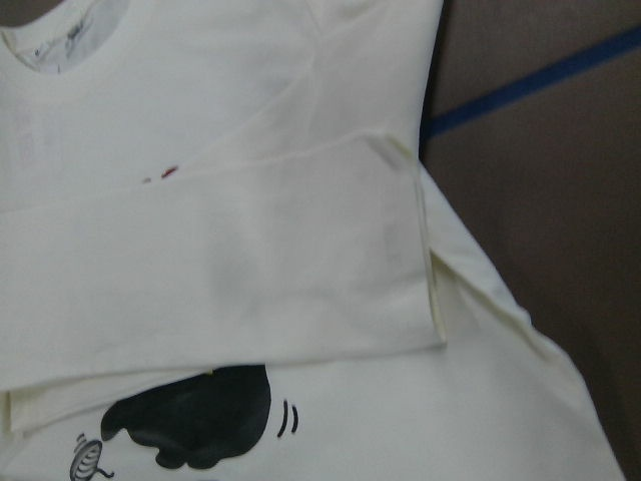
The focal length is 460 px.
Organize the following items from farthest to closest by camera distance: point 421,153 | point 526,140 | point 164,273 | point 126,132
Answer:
point 126,132
point 164,273
point 421,153
point 526,140

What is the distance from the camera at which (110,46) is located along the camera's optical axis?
35.6 centimetres

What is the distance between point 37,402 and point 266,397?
0.690ft

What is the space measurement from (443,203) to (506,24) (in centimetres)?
9.6

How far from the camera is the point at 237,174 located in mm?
297

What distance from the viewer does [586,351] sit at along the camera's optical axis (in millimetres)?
212

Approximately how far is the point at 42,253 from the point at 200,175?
166mm

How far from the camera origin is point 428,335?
0.237 metres

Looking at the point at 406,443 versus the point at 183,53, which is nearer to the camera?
the point at 406,443

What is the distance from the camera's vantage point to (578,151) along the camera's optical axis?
0.716 feet

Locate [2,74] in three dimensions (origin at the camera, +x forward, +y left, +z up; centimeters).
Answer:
(41.0, 28.4, 14.6)

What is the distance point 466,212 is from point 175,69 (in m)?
0.225

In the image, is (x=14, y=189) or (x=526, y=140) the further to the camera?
(x=14, y=189)

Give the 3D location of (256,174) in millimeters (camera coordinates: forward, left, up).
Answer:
(291, 41, 40)

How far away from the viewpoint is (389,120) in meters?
0.258

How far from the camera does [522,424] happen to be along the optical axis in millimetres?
219

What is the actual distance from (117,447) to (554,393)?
11.19 inches

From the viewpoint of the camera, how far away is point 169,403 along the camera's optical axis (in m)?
0.308

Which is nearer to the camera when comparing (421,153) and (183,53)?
(421,153)

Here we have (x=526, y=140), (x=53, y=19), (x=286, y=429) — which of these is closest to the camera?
(x=526, y=140)

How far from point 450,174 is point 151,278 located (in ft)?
0.690

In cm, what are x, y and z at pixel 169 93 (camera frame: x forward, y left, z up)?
(32.8, 10.8, 10.3)

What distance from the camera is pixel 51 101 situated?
38.0cm
